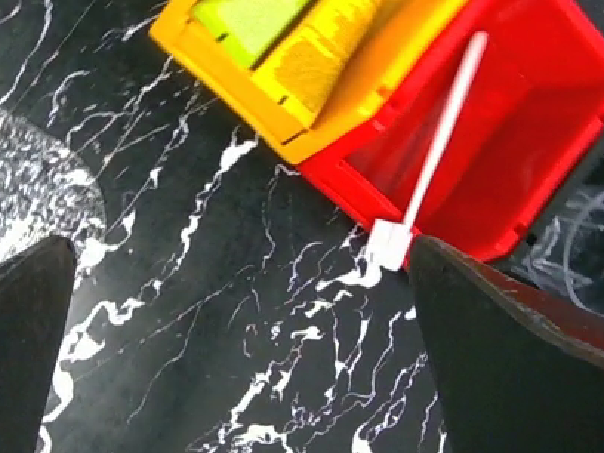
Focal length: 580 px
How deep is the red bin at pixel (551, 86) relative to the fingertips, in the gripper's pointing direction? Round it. Something like 23 cm.
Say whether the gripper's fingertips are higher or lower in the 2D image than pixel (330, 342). In the 2D image, the gripper's fingertips appear higher than pixel (330, 342).
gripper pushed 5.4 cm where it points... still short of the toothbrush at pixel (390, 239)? yes
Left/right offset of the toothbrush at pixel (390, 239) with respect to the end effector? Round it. Close to 9 cm right.
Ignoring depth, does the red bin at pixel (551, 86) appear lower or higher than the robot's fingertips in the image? In the image, the red bin at pixel (551, 86) appears higher than the robot's fingertips.
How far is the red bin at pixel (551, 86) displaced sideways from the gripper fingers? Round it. That's 21 cm right.
